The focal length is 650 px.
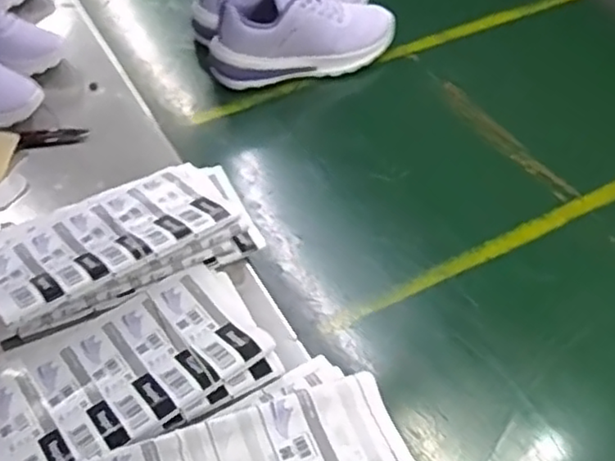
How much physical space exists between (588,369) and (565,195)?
0.239 metres

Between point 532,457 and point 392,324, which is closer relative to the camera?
point 532,457

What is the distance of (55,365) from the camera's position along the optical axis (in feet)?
1.848

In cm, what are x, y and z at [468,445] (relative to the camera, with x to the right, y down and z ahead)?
(14.1, 19.0, 57.5)

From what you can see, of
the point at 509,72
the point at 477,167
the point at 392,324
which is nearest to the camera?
the point at 392,324

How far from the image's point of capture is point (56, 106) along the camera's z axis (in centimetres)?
82.4

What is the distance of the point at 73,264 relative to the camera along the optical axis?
58.9 centimetres

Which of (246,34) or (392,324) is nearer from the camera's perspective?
(392,324)

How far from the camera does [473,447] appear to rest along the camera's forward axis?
57.5 cm

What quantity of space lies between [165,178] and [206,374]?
0.833 feet

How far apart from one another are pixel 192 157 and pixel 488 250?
1.268 ft

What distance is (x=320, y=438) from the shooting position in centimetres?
51.2

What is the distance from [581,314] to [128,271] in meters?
0.446

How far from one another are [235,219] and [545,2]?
2.287 ft

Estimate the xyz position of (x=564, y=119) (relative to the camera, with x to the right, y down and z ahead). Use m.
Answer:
(0.376, -0.162, 0.998)

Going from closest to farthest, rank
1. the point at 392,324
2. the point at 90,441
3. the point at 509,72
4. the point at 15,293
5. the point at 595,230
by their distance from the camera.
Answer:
the point at 90,441 → the point at 15,293 → the point at 392,324 → the point at 595,230 → the point at 509,72

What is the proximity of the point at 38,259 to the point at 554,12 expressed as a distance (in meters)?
0.851

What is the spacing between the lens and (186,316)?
1.964 ft

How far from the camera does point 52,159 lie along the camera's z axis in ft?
2.459

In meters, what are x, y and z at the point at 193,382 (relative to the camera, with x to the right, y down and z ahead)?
(-0.096, 0.128, 0.536)

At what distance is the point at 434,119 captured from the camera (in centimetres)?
85.8

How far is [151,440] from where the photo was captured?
0.495 meters

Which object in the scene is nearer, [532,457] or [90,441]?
[90,441]
